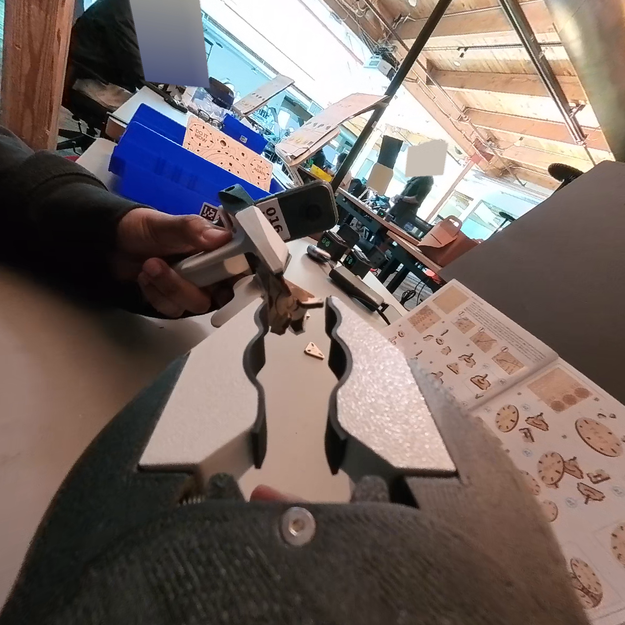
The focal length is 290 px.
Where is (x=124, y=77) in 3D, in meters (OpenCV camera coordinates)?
(-1.092, -1.353, 1.708)

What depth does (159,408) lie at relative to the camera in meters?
0.073

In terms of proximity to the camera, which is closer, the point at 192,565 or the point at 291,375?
the point at 192,565

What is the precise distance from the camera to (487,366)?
0.370 metres

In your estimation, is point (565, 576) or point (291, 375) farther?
point (291, 375)

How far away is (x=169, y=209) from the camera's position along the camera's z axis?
461 mm

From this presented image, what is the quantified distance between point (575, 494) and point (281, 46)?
6.805 m

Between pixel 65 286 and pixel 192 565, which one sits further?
pixel 65 286

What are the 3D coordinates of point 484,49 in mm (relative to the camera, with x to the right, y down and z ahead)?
(2407, -3700, 4452)

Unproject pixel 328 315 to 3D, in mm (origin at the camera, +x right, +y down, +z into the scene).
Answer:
(7, 2, 127)

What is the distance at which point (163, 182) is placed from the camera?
43.3 cm

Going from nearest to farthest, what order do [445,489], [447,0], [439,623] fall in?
[439,623] < [445,489] < [447,0]

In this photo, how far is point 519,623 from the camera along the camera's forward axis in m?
0.040

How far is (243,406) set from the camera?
75 mm

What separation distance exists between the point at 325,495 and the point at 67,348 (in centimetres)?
21.4

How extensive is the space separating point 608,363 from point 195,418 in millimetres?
428

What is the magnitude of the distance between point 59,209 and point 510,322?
488 millimetres

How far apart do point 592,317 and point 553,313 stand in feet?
0.114

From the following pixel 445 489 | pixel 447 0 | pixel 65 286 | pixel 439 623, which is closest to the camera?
pixel 439 623

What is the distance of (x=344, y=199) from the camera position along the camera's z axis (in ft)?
10.789

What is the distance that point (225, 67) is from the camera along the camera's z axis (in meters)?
4.861

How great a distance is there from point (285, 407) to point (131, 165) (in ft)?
1.295

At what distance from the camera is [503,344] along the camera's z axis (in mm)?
373
